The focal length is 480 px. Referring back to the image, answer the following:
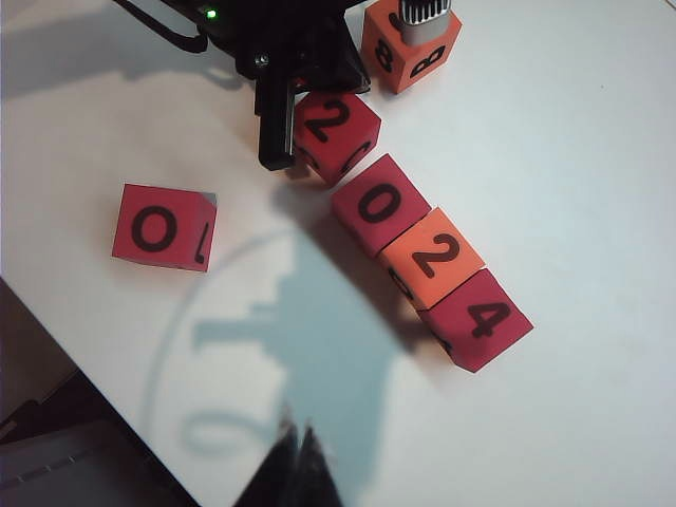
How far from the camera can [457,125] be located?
15.33 inches

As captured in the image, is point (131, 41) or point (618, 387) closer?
point (618, 387)

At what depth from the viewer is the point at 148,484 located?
865 mm

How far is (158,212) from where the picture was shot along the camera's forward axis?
1.062ft

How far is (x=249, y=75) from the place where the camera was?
25.5 centimetres

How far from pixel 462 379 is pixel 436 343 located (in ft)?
0.11

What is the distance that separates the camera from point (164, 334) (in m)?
0.36

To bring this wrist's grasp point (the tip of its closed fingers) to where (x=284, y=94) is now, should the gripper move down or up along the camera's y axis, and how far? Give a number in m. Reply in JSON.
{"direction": "up", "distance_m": 0.120}

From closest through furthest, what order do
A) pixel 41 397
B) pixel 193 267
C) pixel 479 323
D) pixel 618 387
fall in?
pixel 479 323 < pixel 193 267 < pixel 618 387 < pixel 41 397

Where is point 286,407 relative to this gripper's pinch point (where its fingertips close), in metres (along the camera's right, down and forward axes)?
(-0.034, 0.078, 0.262)

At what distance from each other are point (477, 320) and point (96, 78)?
0.35m

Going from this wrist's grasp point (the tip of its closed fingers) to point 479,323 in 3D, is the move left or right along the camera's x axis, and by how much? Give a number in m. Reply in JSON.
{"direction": "right", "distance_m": 0.098}

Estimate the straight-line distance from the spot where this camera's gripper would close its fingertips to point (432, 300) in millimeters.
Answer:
234

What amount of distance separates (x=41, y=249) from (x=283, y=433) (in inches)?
9.09

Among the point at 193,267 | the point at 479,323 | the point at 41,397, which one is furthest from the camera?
the point at 41,397

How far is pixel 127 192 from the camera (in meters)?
0.33

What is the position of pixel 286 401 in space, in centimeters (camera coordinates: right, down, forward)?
(-4.3, 11.2, 35.8)

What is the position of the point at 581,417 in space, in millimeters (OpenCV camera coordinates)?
(178, 124, 362)

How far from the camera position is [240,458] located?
353 millimetres

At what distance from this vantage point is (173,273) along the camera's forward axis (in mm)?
369

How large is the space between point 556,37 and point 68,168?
408 mm

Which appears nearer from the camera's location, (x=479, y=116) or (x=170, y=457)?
(x=170, y=457)

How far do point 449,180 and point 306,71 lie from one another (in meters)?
0.17

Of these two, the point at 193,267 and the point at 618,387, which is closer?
the point at 193,267

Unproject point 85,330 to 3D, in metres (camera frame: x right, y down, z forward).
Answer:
(-0.194, 0.058, 0.362)

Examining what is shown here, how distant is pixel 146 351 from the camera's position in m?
0.36

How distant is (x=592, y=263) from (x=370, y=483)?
238 millimetres
